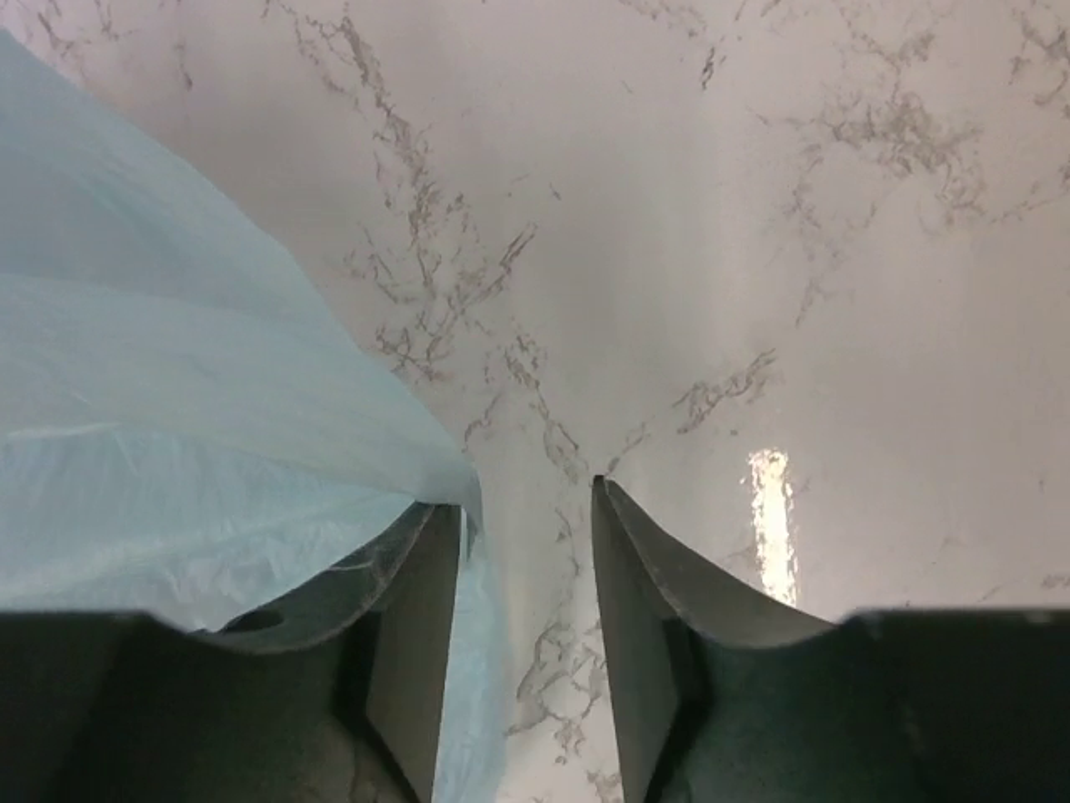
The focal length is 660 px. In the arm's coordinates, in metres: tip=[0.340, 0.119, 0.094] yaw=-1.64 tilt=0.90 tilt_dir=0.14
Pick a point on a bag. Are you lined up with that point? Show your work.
Bag: pixel (152, 435)
Spot straight below the gripper: (586, 463)
Gap right in the image ~ -0.154 m
Gap up in the image ~ 0.010 m
Image right, in the arm's axes = (cos(yaw), sin(yaw)) = (cos(-1.64), sin(-1.64)) = (-0.069, -0.998)
Image up, in the arm's axes = (-sin(yaw), cos(yaw)) = (0.998, -0.069)
Move = gap right * image right + gap up * image up = -0.154 * (-0.069, -0.998) + 0.010 * (0.998, -0.069) = (0.021, 0.153) m
Goal = tip + move = (0.340, 0.119) + (0.021, 0.153) = (0.361, 0.272) m
Length of the move = sqrt(0.021**2 + 0.153**2) = 0.154 m
Lined up (within 0.02 m)? 0.154 >= 0.02, so no
